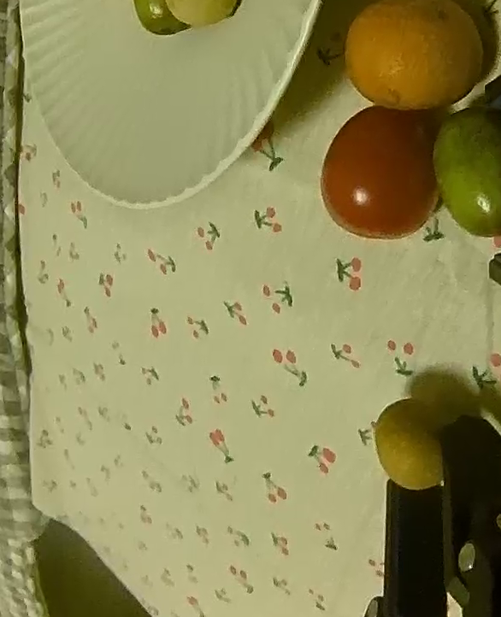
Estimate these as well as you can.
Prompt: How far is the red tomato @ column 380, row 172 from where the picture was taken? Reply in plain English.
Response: The distance from the camera to the red tomato @ column 380, row 172 is 160 mm.

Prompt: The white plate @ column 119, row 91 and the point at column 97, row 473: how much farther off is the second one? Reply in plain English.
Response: Behind the white plate @ column 119, row 91, at a greater camera distance, sits the point at column 97, row 473, by 187 mm.

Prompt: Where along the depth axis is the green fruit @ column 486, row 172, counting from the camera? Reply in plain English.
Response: The depth of the green fruit @ column 486, row 172 is 142 mm.

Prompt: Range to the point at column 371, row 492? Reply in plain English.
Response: The depth of the point at column 371, row 492 is 236 mm.

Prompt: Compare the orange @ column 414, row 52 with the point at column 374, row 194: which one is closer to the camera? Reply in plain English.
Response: Of the two, the orange @ column 414, row 52 and the point at column 374, row 194, the one nearest the camera is the orange @ column 414, row 52.

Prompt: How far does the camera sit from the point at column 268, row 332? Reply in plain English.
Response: The scene depth at the point at column 268, row 332 is 254 mm.

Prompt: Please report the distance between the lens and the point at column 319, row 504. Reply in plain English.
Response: The point at column 319, row 504 is at a depth of 262 mm.

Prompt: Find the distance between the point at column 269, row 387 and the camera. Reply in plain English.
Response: The depth of the point at column 269, row 387 is 265 mm.

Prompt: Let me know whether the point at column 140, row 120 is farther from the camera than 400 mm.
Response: no

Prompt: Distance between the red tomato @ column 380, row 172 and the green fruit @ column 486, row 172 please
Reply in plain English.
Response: The vector from the red tomato @ column 380, row 172 to the green fruit @ column 486, row 172 has a length of 29 mm.

